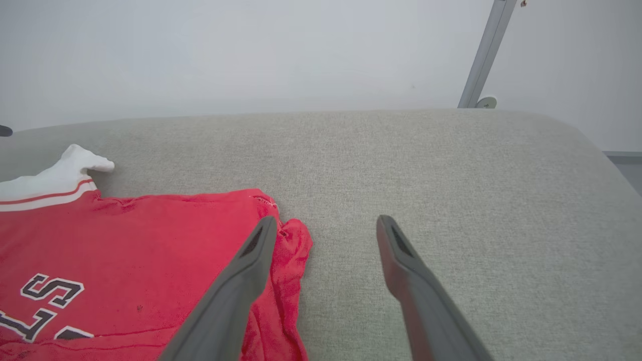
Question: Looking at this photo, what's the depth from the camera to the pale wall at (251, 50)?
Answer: 47.2 centimetres

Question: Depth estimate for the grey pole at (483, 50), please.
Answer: 45.8 centimetres

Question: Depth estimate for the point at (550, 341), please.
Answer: 16.8 centimetres

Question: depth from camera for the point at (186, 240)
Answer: 23.7 centimetres

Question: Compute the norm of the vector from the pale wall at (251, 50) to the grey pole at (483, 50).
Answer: 44.0 centimetres

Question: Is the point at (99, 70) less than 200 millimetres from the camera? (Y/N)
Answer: N

